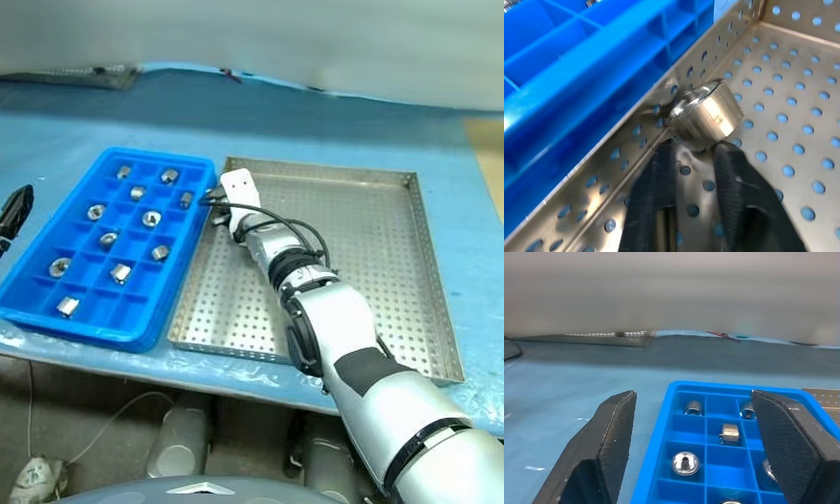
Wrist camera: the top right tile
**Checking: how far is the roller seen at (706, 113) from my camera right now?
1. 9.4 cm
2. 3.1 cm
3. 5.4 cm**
1

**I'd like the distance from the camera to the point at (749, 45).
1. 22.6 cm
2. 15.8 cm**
2

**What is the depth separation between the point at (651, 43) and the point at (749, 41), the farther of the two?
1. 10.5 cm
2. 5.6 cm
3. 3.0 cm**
2

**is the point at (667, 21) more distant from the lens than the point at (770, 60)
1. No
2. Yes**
1

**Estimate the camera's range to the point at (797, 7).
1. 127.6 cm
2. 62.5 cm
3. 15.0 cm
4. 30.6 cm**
3

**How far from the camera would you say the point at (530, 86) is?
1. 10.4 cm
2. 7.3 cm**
2

